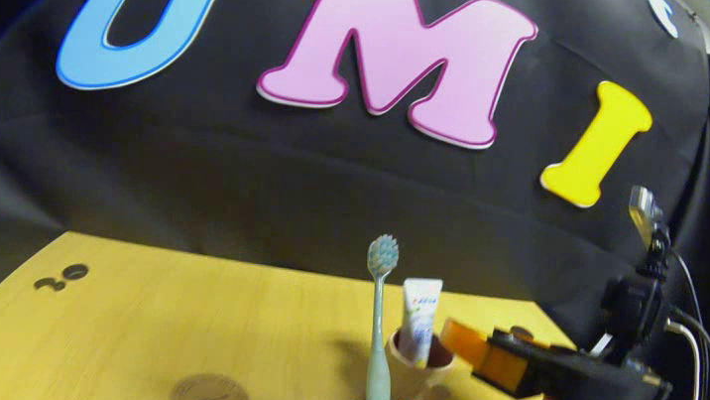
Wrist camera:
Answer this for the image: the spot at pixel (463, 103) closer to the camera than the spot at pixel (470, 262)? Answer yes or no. Yes.
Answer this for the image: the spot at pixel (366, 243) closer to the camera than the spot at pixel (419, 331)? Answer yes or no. No.
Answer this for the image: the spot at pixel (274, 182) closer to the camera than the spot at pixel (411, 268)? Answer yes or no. Yes.
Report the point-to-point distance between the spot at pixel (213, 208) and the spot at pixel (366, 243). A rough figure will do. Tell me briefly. Just about 269 mm.
